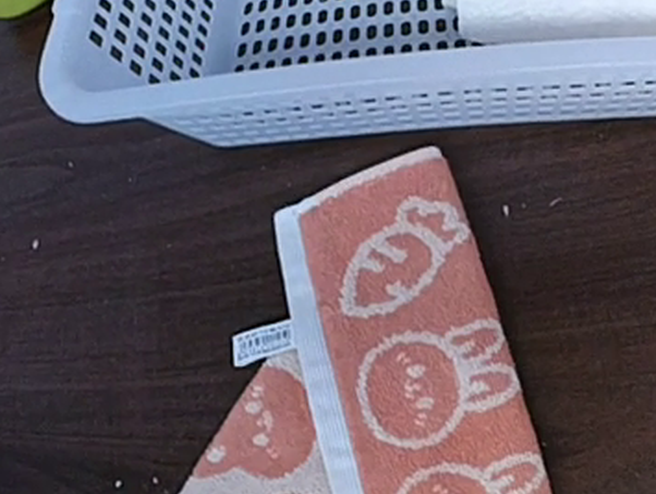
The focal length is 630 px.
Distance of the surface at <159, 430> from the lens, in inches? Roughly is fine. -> 11in.
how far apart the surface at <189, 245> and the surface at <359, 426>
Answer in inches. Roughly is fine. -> 5in.
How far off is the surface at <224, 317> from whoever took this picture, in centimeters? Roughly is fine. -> 30cm.
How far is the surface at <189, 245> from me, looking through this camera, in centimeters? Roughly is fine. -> 32cm.
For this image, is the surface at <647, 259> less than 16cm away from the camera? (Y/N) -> N.
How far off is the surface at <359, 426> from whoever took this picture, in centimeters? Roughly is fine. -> 26cm.
